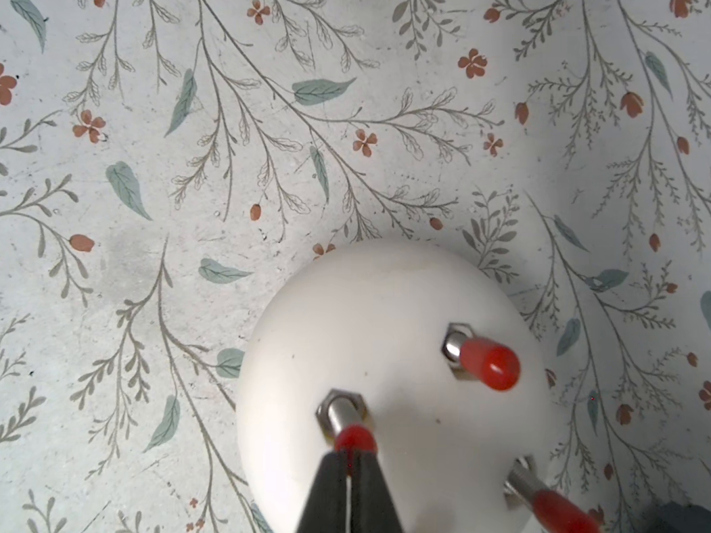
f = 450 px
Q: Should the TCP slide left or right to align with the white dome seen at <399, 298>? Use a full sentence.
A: The white dome seen at <399, 298> is positioned to the gripper's right.
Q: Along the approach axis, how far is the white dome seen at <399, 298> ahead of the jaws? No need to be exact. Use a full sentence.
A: Counting only the direction the gripper points, the white dome seen at <399, 298> is ahead of the jaw tips by 6 cm.
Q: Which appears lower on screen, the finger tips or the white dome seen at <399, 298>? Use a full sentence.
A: The finger tips are lower in the 2D image.
